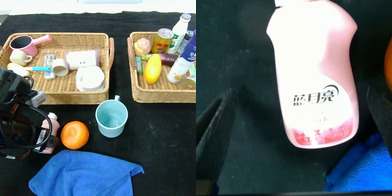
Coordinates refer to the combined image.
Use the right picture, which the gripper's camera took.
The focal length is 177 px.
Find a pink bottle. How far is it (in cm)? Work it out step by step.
Position in the image: (315, 76)
Edge pixels: (276, 75), (351, 73)
Span in the image = sqrt((351 - 276)^2 + (75 - 73)^2) = 75 px
True span: about 4.5 cm
Distance = focal length * true span / span in the image = 177 * 4.5 / 75 = 10.6 cm
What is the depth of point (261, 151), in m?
0.16
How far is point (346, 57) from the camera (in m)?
0.10
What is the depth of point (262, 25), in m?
0.11
